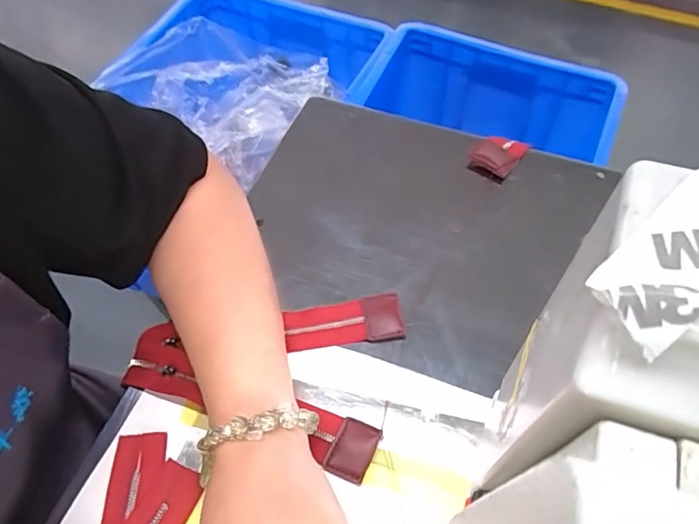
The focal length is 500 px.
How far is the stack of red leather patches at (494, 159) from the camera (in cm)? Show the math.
Opposite edges: (475, 145), (517, 165)
Real size ≈ 3.9 cm
Size in the image = √((517 - 475)² + (165 - 145)²) = 47 px
Distance from the camera = focal length × real size / size in the image = 500 × 3.9 / 47 = 41.5 cm
